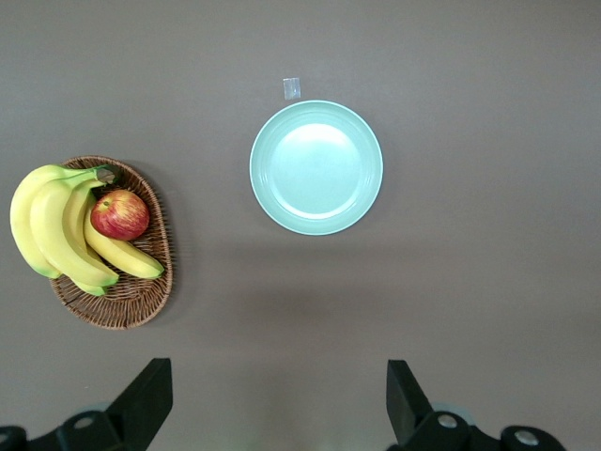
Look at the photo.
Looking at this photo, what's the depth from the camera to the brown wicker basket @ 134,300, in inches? About 23.8in.
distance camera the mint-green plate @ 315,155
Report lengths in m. That's 0.552m.
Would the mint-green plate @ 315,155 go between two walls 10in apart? yes
